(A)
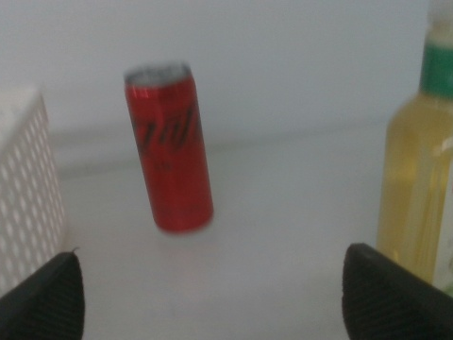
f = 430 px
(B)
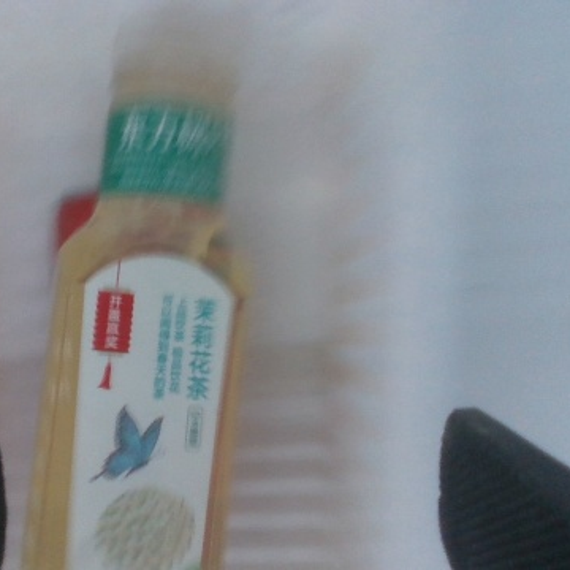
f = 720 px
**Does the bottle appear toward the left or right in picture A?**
right

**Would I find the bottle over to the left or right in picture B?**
left

